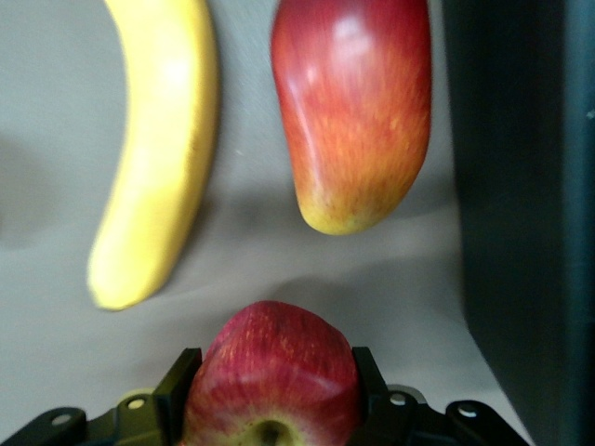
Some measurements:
Compare the depth of the spot at column 83, row 306 and the spot at column 534, row 327. Which is farther? Tell me briefly.
The spot at column 83, row 306, by depth.
The apple located at column 272, row 371 or the spot at column 570, row 287: which one is nearer the camera? Tell me briefly.
The spot at column 570, row 287 is the nearer one.
Compare the spot at column 241, row 32 with the spot at column 371, row 291: which one is closer to the camera? Tell me briefly.
The spot at column 241, row 32, it seems.
How far is the spot at column 425, row 295 from where the picture was taken? Tell me briefly.
It's about 20.5 cm away.
